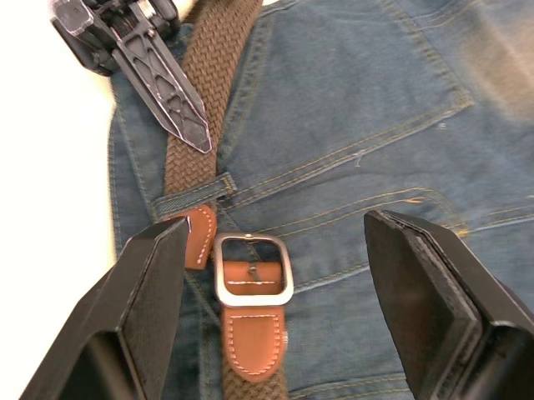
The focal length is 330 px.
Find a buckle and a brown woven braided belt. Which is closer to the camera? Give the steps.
Buckle: at (229, 299), depth ≈ 14.3 cm
Brown woven braided belt: at (225, 22), depth ≈ 21.3 cm
Compare the depths: 14.3 < 21.3
Answer: buckle
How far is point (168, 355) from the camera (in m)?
0.080
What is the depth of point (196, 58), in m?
0.204
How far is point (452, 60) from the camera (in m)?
0.253
